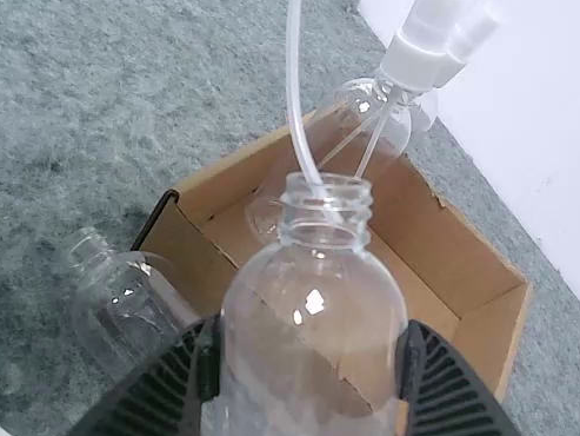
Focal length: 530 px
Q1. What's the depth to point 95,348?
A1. Approximately 20.0 centimeters

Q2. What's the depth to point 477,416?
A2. Approximately 9.4 centimeters

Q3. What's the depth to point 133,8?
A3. Approximately 35.1 centimeters

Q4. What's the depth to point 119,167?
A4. Approximately 26.6 centimeters

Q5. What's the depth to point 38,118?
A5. Approximately 25.8 centimeters

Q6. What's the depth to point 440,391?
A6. Approximately 10.2 centimeters

